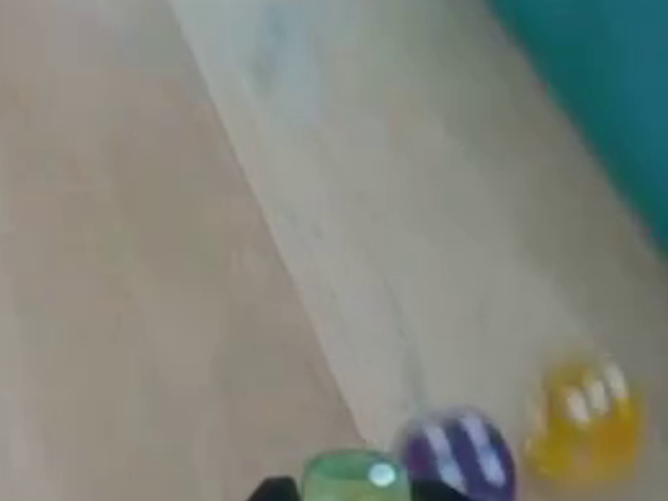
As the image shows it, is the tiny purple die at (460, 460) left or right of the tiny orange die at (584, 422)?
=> left
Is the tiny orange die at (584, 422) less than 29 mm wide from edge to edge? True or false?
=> true
